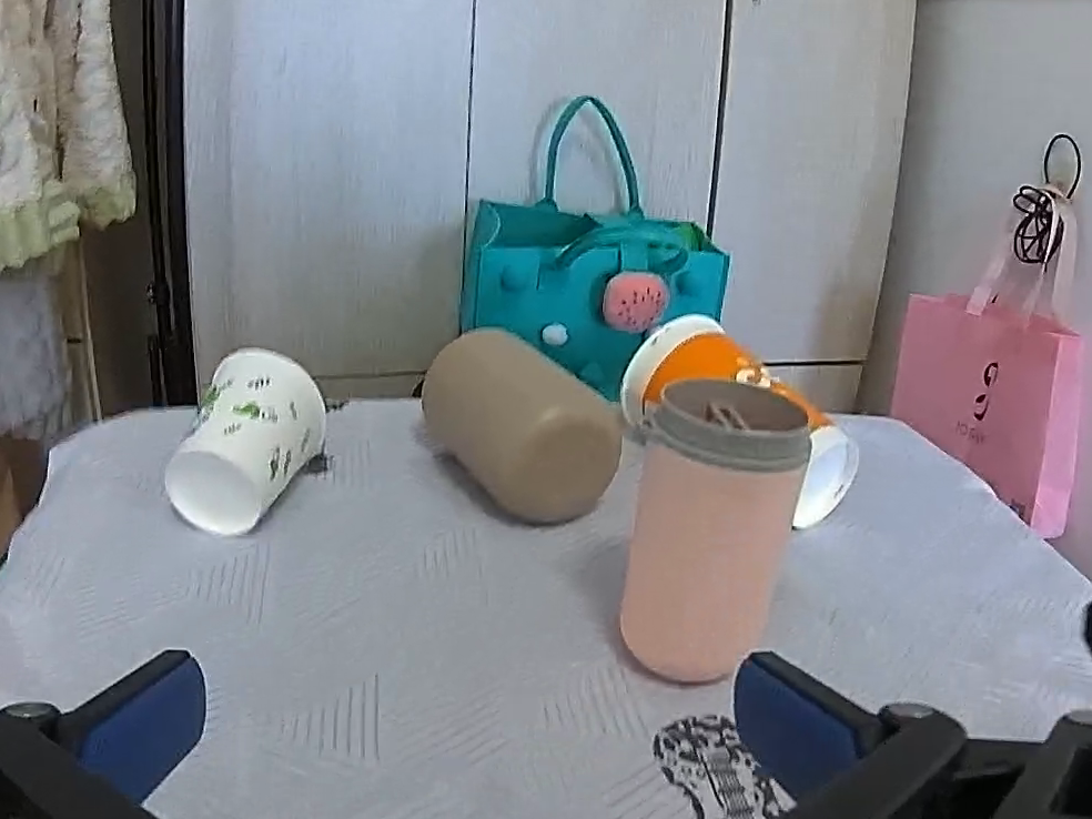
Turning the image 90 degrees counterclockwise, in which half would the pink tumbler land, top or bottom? top
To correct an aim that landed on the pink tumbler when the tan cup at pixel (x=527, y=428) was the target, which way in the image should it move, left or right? left
